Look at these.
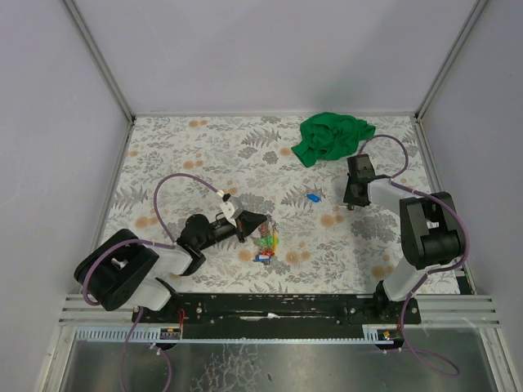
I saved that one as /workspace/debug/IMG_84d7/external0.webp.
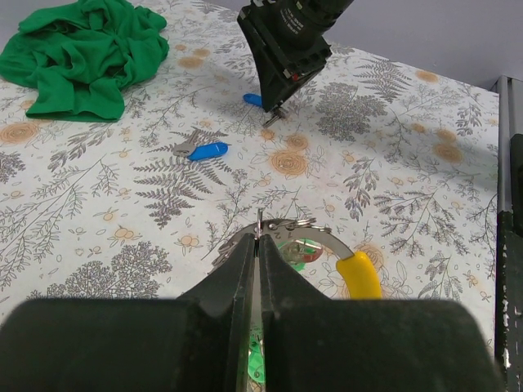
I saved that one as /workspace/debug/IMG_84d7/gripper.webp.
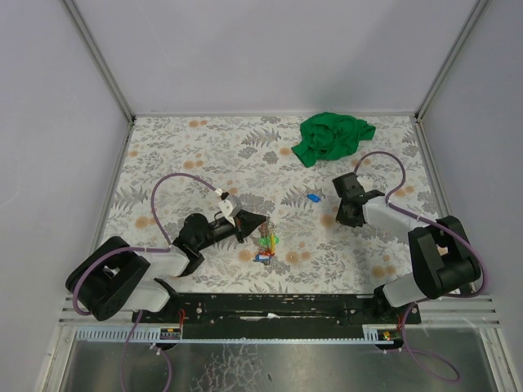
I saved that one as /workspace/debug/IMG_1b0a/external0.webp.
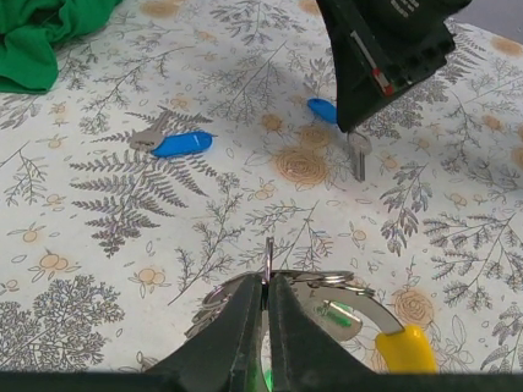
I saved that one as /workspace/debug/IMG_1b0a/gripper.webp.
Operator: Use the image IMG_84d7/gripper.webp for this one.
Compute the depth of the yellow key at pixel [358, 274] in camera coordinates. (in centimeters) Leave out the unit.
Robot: 15.9
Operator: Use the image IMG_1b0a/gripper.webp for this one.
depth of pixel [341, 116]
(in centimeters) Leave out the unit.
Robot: 38.9
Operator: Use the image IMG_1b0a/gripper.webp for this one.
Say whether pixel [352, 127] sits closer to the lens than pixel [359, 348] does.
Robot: no
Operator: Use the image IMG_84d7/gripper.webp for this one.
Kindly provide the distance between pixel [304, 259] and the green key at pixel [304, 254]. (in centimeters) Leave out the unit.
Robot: 0.3
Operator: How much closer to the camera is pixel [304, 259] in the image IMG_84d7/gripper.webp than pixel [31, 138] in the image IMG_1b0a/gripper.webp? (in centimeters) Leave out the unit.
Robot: 20.5
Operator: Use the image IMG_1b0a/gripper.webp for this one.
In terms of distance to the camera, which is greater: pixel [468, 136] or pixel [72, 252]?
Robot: pixel [468, 136]
